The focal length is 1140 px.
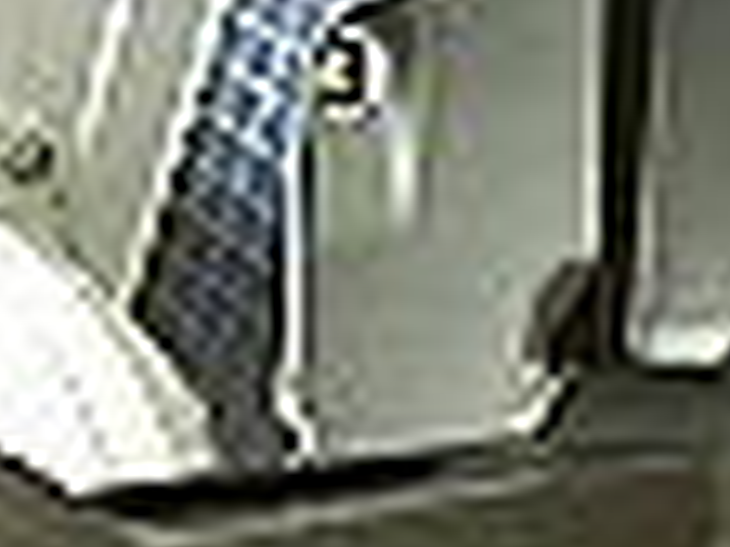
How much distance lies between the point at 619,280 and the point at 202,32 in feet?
2.54

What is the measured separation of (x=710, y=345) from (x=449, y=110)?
207 mm

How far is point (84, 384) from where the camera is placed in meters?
0.70

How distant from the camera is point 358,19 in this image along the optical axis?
0.71 meters

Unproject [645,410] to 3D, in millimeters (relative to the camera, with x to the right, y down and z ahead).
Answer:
(112, 55, 441)

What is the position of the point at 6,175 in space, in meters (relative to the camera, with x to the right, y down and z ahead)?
(-0.341, -0.092, 1.162)

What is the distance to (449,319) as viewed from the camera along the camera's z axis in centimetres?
64.0

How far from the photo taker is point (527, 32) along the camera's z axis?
0.63m

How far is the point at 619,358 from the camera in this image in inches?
22.66

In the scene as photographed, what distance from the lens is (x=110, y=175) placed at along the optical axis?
126.8 cm

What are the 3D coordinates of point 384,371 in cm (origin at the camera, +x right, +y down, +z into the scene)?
(1.3, 5.8, 66.8)

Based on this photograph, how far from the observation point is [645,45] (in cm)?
60.9

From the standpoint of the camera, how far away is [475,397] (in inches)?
24.42

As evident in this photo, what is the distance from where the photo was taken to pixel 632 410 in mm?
447

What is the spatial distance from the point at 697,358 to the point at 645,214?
0.277 feet
